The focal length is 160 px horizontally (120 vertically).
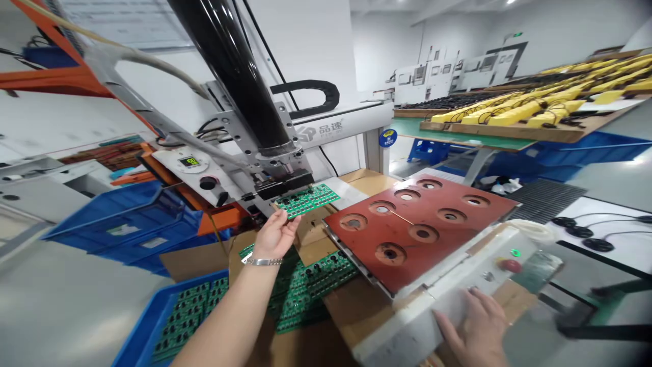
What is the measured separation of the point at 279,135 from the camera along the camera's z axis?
0.253 meters

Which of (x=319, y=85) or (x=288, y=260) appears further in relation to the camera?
(x=288, y=260)

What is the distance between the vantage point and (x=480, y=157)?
93.8 cm

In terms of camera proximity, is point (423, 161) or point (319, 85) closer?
point (319, 85)

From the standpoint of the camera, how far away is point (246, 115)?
22.1 centimetres

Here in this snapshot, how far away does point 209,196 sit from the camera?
0.386 meters

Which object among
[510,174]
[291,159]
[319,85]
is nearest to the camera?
[291,159]

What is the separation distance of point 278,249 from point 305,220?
22.4 cm

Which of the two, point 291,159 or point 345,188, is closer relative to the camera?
point 291,159

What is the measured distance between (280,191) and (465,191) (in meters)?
0.420

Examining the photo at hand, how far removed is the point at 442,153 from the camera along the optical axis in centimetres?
201.4

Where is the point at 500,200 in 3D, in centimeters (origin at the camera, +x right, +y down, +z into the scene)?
(35.7, 4.4, 32.9)

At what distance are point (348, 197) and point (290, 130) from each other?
1.118ft

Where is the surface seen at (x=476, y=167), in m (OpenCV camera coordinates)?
(0.942, -0.141, 1.010)

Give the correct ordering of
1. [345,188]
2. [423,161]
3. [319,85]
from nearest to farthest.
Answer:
[319,85] → [345,188] → [423,161]

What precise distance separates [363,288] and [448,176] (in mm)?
1584

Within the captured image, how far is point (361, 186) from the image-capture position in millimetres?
614

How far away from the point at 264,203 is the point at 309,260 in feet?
0.812

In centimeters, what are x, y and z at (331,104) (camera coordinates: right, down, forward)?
(0.7, -29.8, 44.7)

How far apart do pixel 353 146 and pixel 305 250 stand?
23.25 inches

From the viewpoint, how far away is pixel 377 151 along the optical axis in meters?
0.619

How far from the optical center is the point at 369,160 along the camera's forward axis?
2.287 ft

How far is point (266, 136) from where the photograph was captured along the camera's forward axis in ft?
0.793
